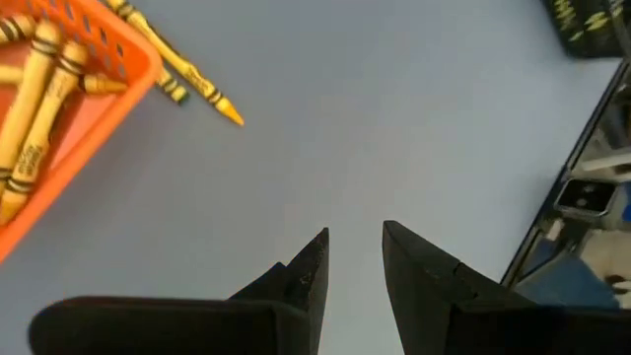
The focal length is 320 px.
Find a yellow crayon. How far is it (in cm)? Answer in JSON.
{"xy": [73, 58], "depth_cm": 14.7}
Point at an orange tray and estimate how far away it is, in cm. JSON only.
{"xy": [125, 58], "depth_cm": 14.3}
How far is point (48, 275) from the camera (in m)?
0.17
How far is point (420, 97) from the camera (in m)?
0.26
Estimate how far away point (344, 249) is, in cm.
24.1
